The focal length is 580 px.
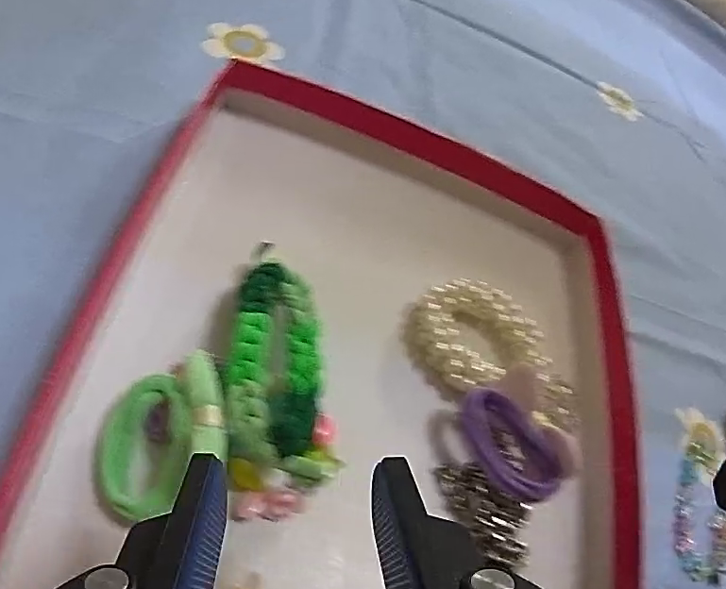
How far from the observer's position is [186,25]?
0.983ft

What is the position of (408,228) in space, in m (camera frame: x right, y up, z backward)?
(0.021, 0.031, -0.271)

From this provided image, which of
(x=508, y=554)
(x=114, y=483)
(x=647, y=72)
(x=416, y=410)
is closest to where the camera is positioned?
(x=114, y=483)

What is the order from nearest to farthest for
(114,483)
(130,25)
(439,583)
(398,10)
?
(439,583), (114,483), (130,25), (398,10)

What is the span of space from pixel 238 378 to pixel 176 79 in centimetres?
17.4

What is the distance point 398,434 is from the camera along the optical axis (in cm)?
21.0

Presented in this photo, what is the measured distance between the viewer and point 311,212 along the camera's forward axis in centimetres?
25.3

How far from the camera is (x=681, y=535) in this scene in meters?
0.234

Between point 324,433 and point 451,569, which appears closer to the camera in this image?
point 451,569

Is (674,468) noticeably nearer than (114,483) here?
No

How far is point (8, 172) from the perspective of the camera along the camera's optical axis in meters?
0.207

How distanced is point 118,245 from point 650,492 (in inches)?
9.87

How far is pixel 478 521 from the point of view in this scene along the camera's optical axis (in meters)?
0.194

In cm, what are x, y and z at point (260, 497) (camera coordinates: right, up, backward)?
(-3.1, -6.3, -17.1)

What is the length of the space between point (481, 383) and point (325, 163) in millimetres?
126

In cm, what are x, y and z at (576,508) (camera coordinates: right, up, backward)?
(9.1, -8.7, -22.0)

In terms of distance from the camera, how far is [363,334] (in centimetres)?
22.8

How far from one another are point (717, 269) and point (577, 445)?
0.228 metres

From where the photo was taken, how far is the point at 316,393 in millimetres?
188

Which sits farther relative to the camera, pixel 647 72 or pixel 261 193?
pixel 647 72

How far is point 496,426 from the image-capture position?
209 millimetres

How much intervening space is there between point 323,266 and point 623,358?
14.1cm

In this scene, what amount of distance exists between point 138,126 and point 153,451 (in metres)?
0.154
